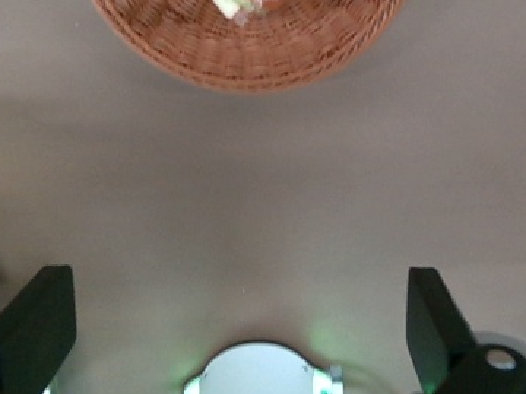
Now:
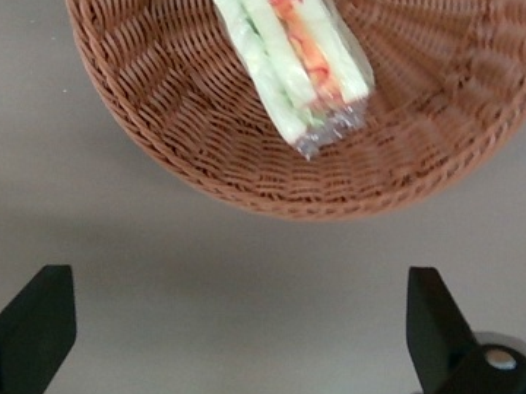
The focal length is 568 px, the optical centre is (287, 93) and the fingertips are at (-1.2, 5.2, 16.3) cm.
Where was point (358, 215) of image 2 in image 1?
[299, 84]
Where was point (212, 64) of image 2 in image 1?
out of view
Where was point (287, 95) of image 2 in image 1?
out of view
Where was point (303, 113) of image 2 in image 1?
out of view
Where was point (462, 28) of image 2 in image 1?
out of view
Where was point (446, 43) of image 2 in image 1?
out of view
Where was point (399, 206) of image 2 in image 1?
[327, 73]
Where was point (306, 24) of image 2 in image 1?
out of view
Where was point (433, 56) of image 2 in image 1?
out of view
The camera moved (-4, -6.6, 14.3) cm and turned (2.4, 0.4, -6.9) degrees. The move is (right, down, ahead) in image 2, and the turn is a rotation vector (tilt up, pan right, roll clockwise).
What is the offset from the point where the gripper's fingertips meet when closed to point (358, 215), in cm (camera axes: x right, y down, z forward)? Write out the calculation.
Match in image 1: (299, 84)
Lens distortion: small
With the camera's turn undone = (299, 84) rotated by (-2.4, -0.4, 6.9) degrees = (295, 109)
Disparity in y = 109 - 215 = -106 px
Pixels from centre = 109 - 93 = 16 px
Depth = (focal length * move down - pixels from centre * move ahead) / disparity = (568 * (-6.6) - 16 * 14.3) / (-106) = (-3748.8 - 228.8) / (-106) = -3977.6 / (-106) = 37.5 cm
Right of the camera = (x - centre x) * depth / focal length = (358 - 287) * 37.5 / 568 = 4.7 cm
Down from the camera = (y - centre y) * depth / focal length = (215 - 93) * 37.5 / 568 = 8.1 cm
From the fingertips = (right, down, depth) - fingertips = (4.7, 8.1, 37.5) - (-1.2, 5.2, 16.3) = (5.9, 2.9, 21.2) cm
Would closing now pinch that exact spot? no
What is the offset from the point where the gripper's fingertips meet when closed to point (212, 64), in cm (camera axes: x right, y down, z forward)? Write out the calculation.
Match in image 1: out of view, so can't triangulate
Estimated depth ~ 38.1 cm
Right of the camera = (x - centre x) * depth / focal length = (212 - 287) * 38.1 / 568 = -5.0 cm
Down from the camera = (y - centre y) * depth / focal length = (64 - 93) * 38.1 / 568 = -1.9 cm
From the fingertips = (right, down, depth) - fingertips = (-5.0, -1.9, 38.1) - (-1.2, 5.2, 16.3) = (-3.8, -7.1, 21.8) cm
Would closing now pinch that exact spot? no
